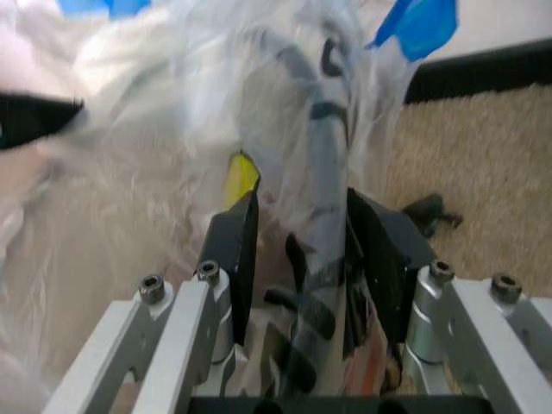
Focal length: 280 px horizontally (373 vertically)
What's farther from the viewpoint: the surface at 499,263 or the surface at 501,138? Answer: the surface at 501,138
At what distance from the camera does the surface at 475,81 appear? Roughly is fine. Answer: about 14 inches
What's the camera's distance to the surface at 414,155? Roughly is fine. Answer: about 15 inches
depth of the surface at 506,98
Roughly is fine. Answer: about 14 inches
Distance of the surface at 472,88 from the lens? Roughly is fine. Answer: about 14 inches
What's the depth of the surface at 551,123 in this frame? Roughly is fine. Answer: about 13 inches
